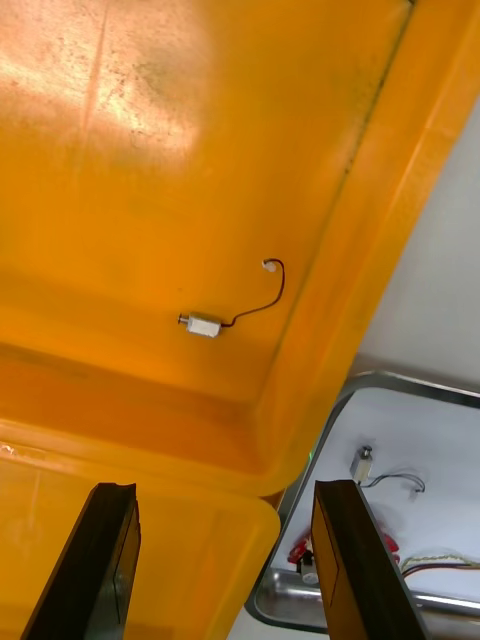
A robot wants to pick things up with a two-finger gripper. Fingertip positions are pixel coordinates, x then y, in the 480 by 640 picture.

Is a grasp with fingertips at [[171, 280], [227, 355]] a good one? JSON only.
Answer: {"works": false, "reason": "blocked"}

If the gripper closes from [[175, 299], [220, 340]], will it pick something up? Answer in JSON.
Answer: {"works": false, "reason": "blocked"}

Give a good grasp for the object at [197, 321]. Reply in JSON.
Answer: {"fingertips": [[193, 343], [203, 299]]}

